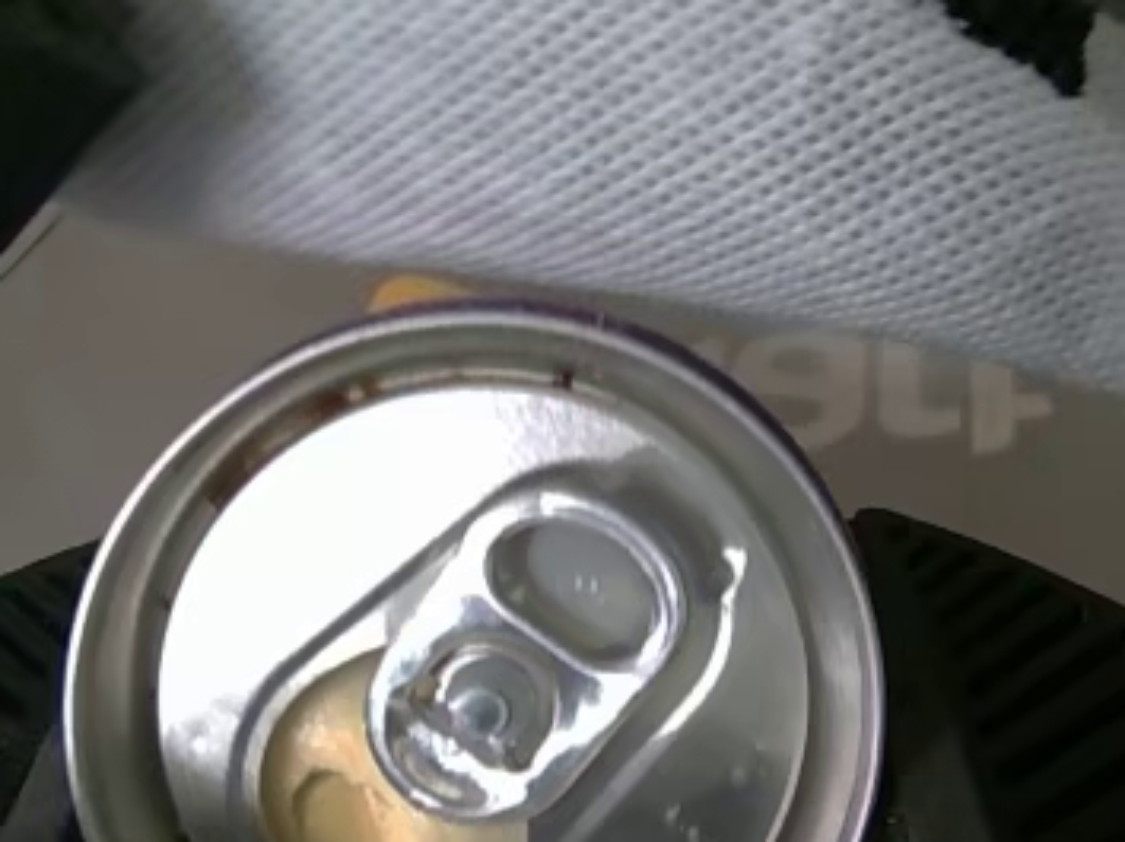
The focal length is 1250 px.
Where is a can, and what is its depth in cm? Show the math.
Location: (471, 662)
Edge pixels: (73, 788), (870, 629)
Span in pixels = √((870 − 73)² + (788 − 629)²) = 813 px
Physical span ≈ 5.4 cm
Distance = focal length × physical span ÷ span in pixels = 1250 × 5.4 ÷ 813 = 8.3 cm
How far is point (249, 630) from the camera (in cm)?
8.6
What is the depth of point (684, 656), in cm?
8.5
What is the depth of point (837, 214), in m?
0.084
